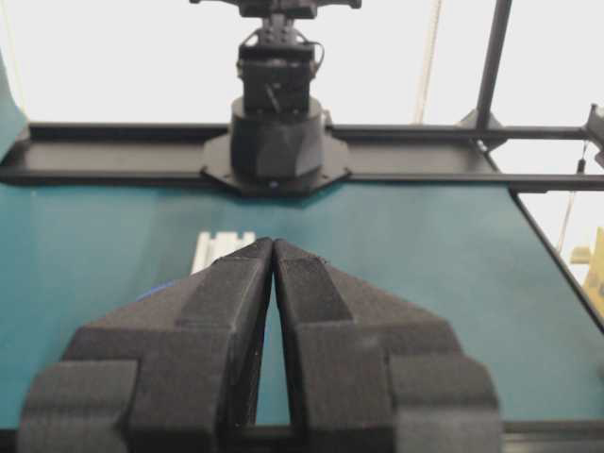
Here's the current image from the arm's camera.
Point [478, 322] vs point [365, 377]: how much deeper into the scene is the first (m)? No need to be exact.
In this image, point [478, 322] is behind point [365, 377] by roughly 0.49 m.

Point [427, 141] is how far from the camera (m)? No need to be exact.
From where the picture was taken, point [427, 141] is about 0.94 m away.

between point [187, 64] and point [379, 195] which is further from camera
Between point [187, 64] and point [379, 195], the one lying at greater depth is point [187, 64].

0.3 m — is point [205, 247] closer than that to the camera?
No

